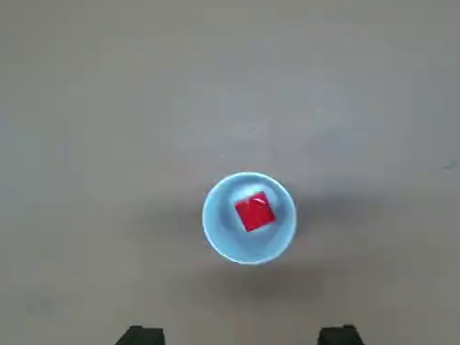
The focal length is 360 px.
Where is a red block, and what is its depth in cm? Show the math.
Location: (255, 213)
Opposite edges: (249, 197), (262, 228)
Span in pixels = sqrt((262 - 249)^2 + (228 - 197)^2) = 34 px
Real span ≈ 3.1 cm
Depth = focal length * real span / span in pixels = 360 * 3.1 / 34 = 32.8 cm
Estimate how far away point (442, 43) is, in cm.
35.2
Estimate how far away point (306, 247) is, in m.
0.38
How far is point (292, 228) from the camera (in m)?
0.30
